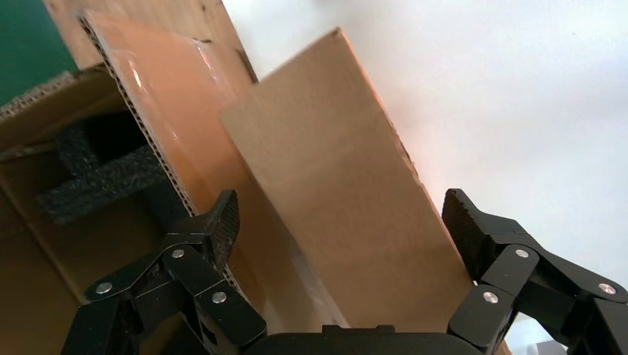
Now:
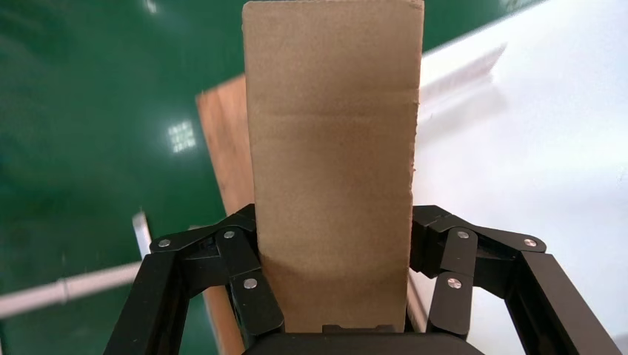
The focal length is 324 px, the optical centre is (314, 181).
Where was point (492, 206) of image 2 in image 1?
[453, 124]
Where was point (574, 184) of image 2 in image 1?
[595, 81]
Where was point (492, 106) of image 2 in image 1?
out of view
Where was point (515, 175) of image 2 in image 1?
[498, 66]
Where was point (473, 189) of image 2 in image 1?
[424, 94]
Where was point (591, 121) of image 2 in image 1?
out of view
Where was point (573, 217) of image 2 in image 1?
[579, 139]
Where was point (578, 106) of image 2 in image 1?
out of view
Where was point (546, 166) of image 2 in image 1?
[555, 46]
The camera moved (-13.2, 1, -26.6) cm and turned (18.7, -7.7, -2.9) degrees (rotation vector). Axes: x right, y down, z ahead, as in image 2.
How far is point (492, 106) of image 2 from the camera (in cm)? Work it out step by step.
Match in image 1: out of view, so can't triangulate
Depth by eye ≈ 58.1 cm
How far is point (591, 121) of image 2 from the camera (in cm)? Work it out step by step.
Match in image 1: out of view, so can't triangulate
Depth by eye ≈ 54.7 cm
